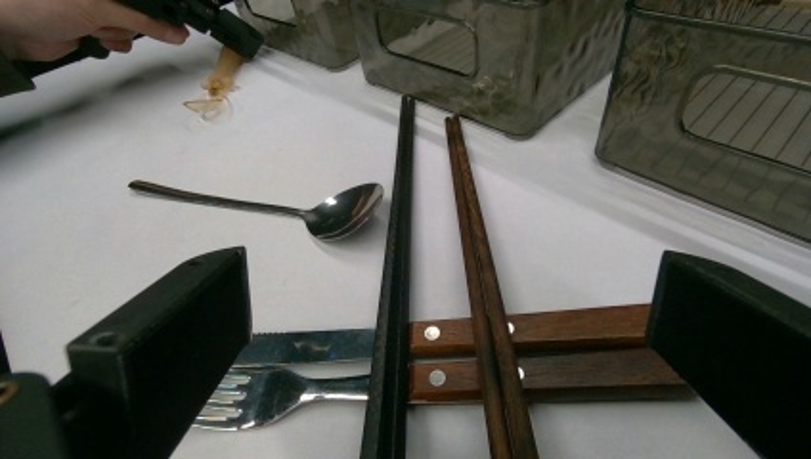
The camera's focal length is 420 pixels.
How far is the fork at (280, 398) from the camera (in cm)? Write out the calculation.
Real span: about 1.8 cm
Endpoints: (279, 367), (282, 417)
Apparent span = sqrt((282 - 279)^2 + (417 - 367)^2) = 50 px
Distance from the camera = focal length * real span / apparent span = 420 * 1.8 / 50 = 15.1 cm
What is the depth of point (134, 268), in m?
0.22
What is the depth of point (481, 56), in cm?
22.6
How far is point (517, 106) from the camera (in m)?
0.23
